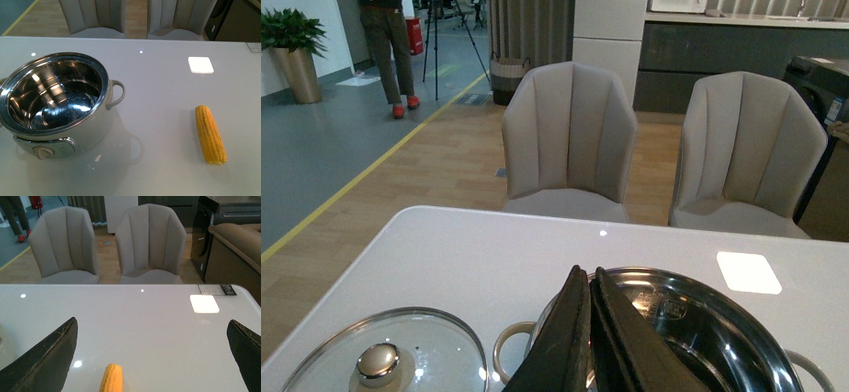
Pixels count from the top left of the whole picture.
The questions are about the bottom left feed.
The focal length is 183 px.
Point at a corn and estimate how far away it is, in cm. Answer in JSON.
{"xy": [111, 378], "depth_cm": 36.9}
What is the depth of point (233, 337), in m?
0.095
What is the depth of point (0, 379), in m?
0.059
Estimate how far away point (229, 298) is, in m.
0.690
